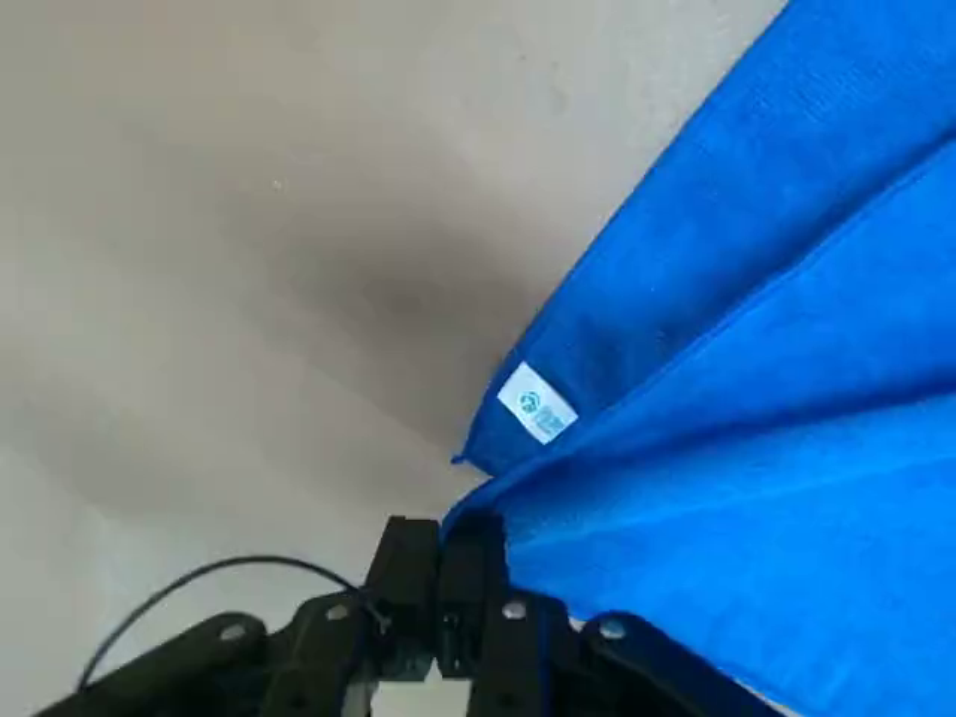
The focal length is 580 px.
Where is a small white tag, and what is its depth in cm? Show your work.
Pixel: (537, 410)
Endpoints: (518, 420), (552, 387)
Size in pixels = √((552 - 518)² + (420 - 387)²) = 47 px
Actual size ≈ 2.2 cm
Distance from the camera = focal length × actual size / size in pixels = 580 × 2.2 / 47 = 27.1 cm
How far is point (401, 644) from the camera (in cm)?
11.1
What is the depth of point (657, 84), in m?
0.22
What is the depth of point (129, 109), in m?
0.25
